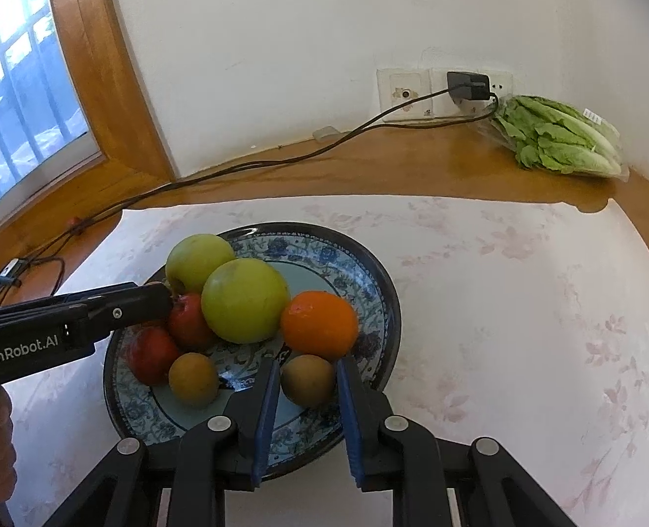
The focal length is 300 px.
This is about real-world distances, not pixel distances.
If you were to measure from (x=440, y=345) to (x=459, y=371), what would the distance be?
18 millimetres

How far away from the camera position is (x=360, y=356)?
14.0cm

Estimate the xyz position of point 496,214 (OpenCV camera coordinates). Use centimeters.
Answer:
(14.4, -4.4, 22.4)

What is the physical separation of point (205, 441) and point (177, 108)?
0.44 m

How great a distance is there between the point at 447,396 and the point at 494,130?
0.35 meters

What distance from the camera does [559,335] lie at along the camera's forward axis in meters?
0.13

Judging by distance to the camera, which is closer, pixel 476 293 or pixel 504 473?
pixel 504 473

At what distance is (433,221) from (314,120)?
0.935ft

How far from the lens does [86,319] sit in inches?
3.26

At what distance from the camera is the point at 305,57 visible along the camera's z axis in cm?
36.3

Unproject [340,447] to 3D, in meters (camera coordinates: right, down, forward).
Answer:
(0.008, 0.080, 0.116)

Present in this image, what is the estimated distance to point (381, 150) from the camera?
36.6cm

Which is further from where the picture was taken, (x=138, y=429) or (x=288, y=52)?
(x=288, y=52)

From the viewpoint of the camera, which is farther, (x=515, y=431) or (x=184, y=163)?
(x=184, y=163)

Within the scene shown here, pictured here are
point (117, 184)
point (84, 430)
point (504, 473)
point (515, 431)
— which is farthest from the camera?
point (117, 184)

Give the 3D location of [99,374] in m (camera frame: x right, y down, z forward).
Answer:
(-0.157, 0.074, 0.158)

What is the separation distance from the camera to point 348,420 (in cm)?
8.5

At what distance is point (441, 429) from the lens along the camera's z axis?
114 millimetres

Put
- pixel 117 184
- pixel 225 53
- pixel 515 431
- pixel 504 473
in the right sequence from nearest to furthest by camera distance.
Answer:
pixel 504 473
pixel 515 431
pixel 225 53
pixel 117 184

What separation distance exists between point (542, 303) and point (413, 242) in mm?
100

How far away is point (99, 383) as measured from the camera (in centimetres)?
15.3

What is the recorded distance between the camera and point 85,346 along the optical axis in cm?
8.0

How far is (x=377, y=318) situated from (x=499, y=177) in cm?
24.4
